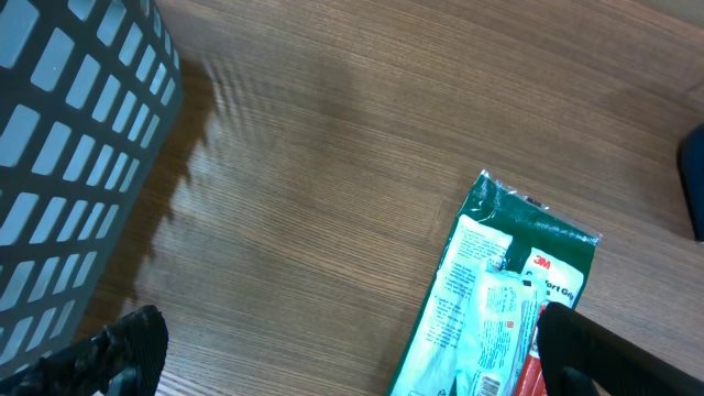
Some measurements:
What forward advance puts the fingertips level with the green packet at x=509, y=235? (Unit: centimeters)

Close to 20.6 cm.

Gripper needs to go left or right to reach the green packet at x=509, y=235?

Going by the photo, right.

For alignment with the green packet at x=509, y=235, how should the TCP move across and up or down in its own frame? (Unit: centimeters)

It's 14.3 cm to the right and 10.1 cm down in the gripper's frame.

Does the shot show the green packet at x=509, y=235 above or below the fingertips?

The green packet at x=509, y=235 appears above the fingertips in the shot.

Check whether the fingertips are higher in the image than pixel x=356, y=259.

No.

